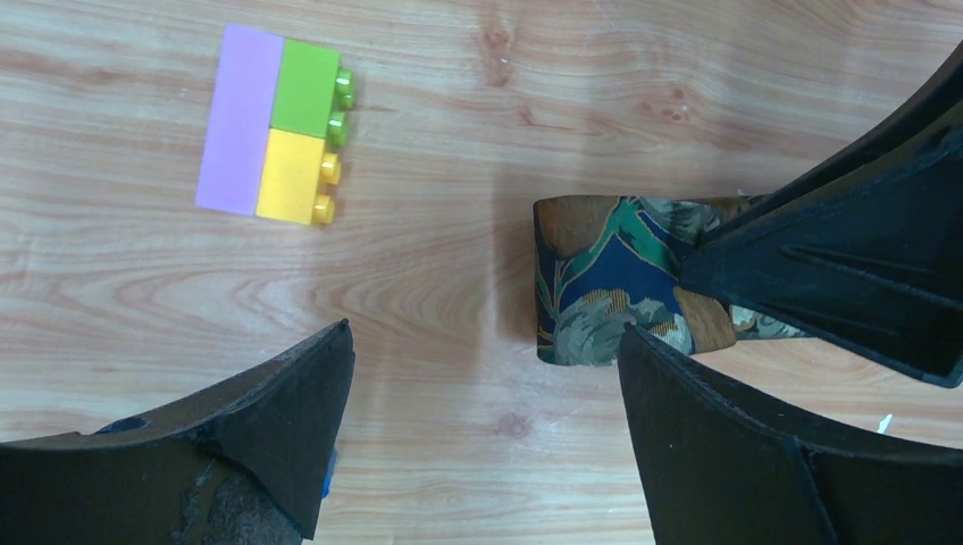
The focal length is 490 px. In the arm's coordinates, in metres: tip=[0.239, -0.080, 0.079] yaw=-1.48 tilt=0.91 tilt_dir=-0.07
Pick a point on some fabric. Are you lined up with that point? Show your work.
Fabric: at (617, 243)
Where the gripper would land if it went straight down: (453, 316)
Offset right in the picture ≈ 0.051 m
Offset up in the picture ≈ 0.031 m
Picture right, in the arm's axes = (cos(yaw), sin(yaw)) = (cos(-1.48), sin(-1.48)) = (0.091, -0.996)
Picture up, in the arm's axes = (-sin(yaw), cos(yaw)) = (0.996, 0.091)
Move = offset right · picture right + offset up · picture up = 0.051 · (0.091, -0.996) + 0.031 · (0.996, 0.091) = (0.036, -0.048) m
Target = tip + move = (0.239, -0.080) + (0.036, -0.048) = (0.275, -0.128) m
Distance to move = √(0.036² + (-0.048)²) = 0.060 m
Lined up (within 0.02 m)? 0.060 ≥ 0.02, so no
